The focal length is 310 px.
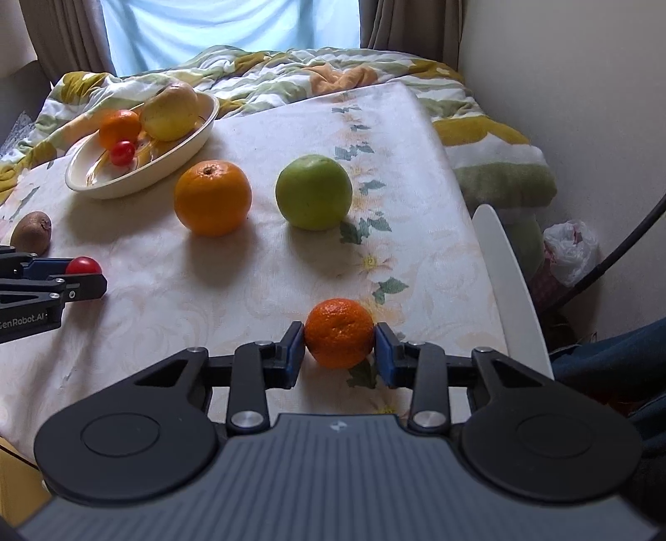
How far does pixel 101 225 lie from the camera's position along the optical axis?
8.99 inches

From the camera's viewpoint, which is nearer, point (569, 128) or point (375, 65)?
point (569, 128)

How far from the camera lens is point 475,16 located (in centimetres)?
81.5

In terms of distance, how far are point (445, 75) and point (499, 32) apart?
261mm

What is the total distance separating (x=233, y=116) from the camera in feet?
1.865

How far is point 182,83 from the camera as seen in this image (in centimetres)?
26.8

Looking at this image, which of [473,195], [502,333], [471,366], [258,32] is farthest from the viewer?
[258,32]

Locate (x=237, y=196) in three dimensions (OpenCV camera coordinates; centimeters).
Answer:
(-6.6, -3.9, 19.6)

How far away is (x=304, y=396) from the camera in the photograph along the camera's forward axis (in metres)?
0.148

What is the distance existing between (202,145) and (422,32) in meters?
1.275

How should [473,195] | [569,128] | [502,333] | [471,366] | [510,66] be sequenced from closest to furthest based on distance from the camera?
1. [471,366]
2. [502,333]
3. [473,195]
4. [569,128]
5. [510,66]

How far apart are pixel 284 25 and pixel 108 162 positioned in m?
1.299

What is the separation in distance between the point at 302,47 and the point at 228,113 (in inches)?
37.27

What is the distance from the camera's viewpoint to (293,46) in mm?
1236

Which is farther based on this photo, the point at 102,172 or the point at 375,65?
the point at 375,65

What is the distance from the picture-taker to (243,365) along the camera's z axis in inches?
3.25

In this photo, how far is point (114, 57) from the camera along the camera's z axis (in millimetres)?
1029

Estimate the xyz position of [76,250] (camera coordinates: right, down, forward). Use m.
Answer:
(-0.239, -0.005, 0.210)

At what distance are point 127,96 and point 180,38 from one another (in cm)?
70.6

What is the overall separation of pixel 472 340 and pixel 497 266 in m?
0.047

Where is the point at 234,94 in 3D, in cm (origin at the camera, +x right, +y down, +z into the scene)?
(-30.7, -48.4, 80.4)

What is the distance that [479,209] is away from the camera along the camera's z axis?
0.623ft

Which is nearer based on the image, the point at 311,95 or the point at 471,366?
the point at 471,366
